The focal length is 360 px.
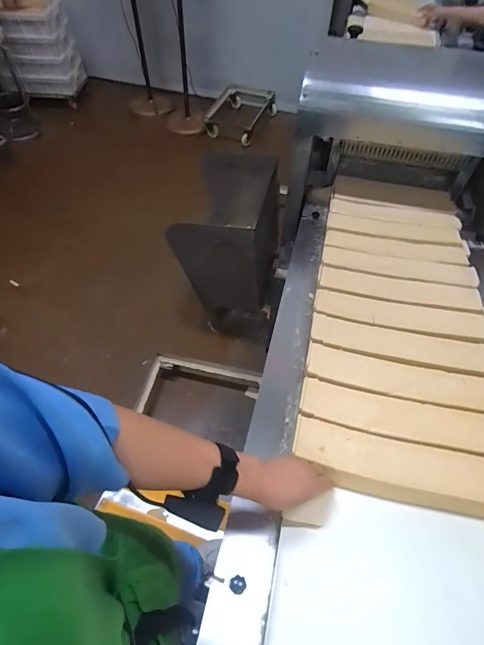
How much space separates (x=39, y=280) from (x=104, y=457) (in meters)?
2.005

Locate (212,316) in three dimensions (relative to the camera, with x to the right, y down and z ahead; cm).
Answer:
(-15.6, -2.0, 189.2)

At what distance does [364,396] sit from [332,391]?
56 millimetres

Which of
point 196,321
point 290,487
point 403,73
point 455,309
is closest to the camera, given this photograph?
point 290,487

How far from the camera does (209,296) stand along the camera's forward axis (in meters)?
1.609

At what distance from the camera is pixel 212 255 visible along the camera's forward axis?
1.449 m

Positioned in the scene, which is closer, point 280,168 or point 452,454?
point 452,454

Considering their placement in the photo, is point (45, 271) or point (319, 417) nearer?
point (319, 417)

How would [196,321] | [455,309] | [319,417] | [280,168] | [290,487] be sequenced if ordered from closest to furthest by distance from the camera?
[290,487]
[319,417]
[455,309]
[280,168]
[196,321]

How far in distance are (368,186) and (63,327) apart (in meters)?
1.723

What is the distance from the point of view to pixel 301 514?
0.499m

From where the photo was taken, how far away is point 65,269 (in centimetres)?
201.0

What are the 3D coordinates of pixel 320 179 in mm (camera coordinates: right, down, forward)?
(274, -494, 1301)

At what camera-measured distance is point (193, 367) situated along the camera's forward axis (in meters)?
1.645

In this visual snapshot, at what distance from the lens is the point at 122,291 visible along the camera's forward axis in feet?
6.746

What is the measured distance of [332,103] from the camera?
0.991 m

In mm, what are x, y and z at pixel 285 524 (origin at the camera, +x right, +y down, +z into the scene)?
(66, 308, 514)

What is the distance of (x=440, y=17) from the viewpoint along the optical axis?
6.695 feet

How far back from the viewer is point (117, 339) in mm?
2050

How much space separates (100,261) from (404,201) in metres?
1.594

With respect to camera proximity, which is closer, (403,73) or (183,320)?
(403,73)

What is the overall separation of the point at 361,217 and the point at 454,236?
9.69 inches

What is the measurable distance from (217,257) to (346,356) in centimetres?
88.6
